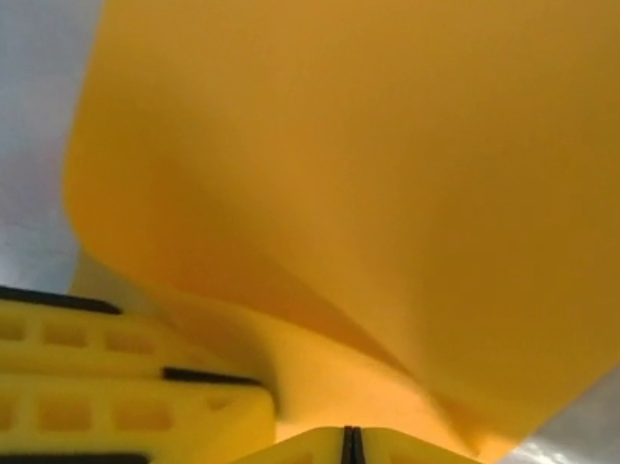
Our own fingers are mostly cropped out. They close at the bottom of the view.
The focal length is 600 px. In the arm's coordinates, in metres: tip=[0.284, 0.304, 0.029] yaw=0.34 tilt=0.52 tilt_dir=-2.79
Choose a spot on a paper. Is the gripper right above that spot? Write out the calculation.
Paper: pixel (472, 123)
Where the gripper would land: (398, 393)
Error right in the picture ≈ 0.010 m
Error up in the picture ≈ 0.050 m
Picture right, in the arm's axes = (cos(yaw), sin(yaw)) = (cos(0.34), sin(0.34)) = (0.943, 0.333)
Picture up, in the arm's axes = (-sin(yaw), cos(yaw)) = (-0.333, 0.943)
Move = error right * picture right + error up * picture up = 0.010 * (0.943, 0.333) + 0.050 * (-0.333, 0.943) = (-0.007, 0.050) m
New position = tip + move = (0.284, 0.304) + (-0.007, 0.050) = (0.277, 0.354) m
Distance to move = sqrt((-0.007)^2 + 0.050^2) = 0.050 m
Lined up (within 0.02 m)? 0.050 >= 0.02, so no
